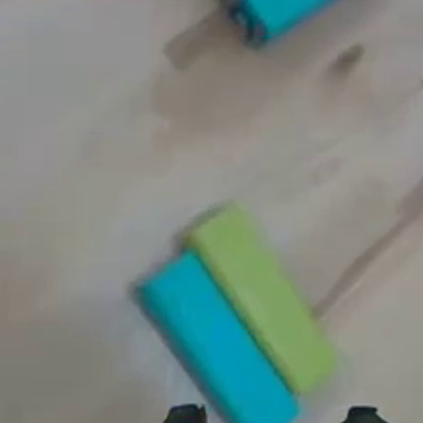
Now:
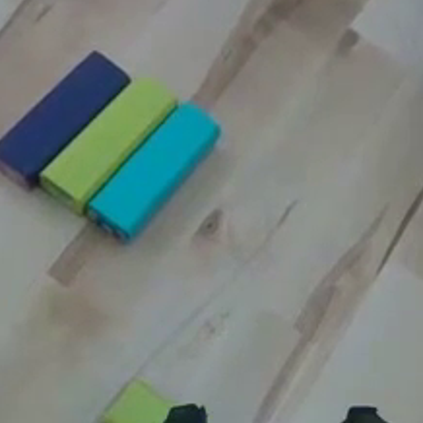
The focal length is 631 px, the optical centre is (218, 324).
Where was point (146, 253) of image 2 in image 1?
[273, 66]
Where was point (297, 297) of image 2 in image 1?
[411, 174]
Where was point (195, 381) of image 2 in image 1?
[286, 226]
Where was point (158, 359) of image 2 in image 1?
[254, 190]
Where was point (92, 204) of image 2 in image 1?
out of view
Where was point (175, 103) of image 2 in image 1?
out of view
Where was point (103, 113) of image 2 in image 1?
out of view
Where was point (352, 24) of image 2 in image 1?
out of view
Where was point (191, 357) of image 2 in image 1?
[288, 200]
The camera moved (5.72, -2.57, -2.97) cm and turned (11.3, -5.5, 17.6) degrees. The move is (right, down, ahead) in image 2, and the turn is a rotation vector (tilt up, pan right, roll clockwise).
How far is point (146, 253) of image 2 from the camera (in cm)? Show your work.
In image 1: (273, 66)
Lens distortion: small
Corrected for the turn = (273, 66) rotated by (-11.3, 5.5, -17.6) degrees = (270, 186)
Shift in x = 270 - 146 = 124 px
Pixels from centre = 270 - 218 = 52 px
Depth = (focal length * move right - pixels from centre * move ahead) / shift = (631 * 5.72 - 52 * (-2.97)) / 124 = (3609.32 - (-154.44)) / 124 = 3763.76 / 124 = 30.4 cm
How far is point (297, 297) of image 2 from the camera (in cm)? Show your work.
In image 1: (411, 174)
Lens distortion: small
Corrected for the turn = (411, 174) rotated by (-11.3, 5.5, -17.6) degrees = (434, 237)
Shift in x = 434 - 297 = 137 px
Pixels from centre = 434 - 218 = 216 px
Depth = (focal length * move right - pixels from centre * move ahead) / shift = (631 * 5.72 - 216 * (-2.97)) / 137 = (3609.32 - (-641.52)) / 137 = 4250.84 / 137 = 31.0 cm
